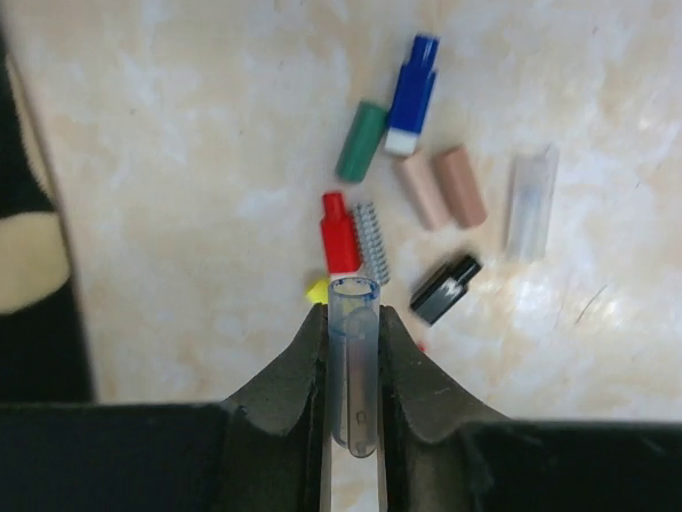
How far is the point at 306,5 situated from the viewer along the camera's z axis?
7.23 inches

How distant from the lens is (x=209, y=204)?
22.4cm

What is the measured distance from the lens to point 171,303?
24.9 centimetres

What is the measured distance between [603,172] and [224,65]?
0.152m

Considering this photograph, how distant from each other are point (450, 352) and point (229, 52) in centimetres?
15.8

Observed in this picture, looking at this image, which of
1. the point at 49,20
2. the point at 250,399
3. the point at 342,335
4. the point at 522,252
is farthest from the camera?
the point at 49,20

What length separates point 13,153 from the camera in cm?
21.7

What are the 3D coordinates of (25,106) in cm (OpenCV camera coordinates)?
(-14.1, -6.7, 22.3)

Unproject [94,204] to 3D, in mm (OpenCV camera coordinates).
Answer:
(-118, -25, 239)

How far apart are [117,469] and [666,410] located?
0.237m

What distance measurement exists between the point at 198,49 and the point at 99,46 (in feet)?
0.150

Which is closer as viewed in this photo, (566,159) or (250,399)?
(250,399)

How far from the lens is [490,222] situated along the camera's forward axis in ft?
0.642

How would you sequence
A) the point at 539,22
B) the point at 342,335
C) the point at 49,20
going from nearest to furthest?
1. the point at 342,335
2. the point at 539,22
3. the point at 49,20

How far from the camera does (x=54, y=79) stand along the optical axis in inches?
8.68

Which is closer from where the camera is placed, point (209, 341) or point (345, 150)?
point (345, 150)

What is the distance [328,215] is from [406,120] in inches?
1.93

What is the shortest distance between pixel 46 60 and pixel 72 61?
1.3cm

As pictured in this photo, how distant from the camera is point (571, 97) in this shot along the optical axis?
0.565 feet

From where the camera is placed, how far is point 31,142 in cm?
22.5

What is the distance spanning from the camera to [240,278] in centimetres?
23.4

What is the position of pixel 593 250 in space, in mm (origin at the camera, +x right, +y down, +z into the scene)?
(99, -2, 189)

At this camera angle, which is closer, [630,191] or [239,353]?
[630,191]
